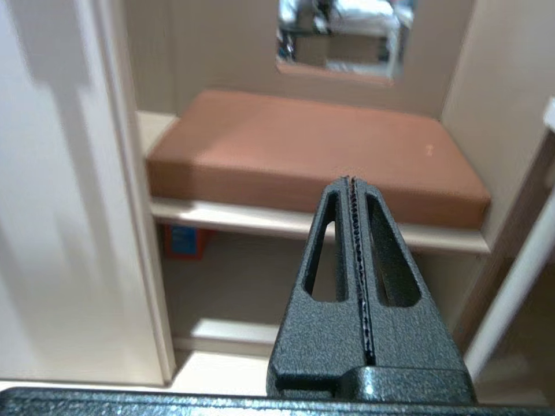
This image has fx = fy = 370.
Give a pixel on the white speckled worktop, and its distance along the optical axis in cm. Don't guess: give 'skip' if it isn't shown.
skip

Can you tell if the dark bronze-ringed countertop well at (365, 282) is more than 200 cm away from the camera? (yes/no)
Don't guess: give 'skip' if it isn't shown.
skip

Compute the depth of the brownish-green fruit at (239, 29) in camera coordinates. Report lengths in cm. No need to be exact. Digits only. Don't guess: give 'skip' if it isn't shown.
skip

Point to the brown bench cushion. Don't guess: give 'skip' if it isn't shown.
(312, 144)

